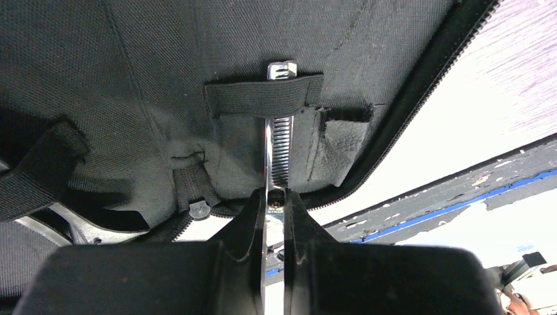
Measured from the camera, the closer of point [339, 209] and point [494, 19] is point [494, 19].
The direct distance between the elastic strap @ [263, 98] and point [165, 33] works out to 1.5 inches.
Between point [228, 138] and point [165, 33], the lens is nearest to point [165, 33].
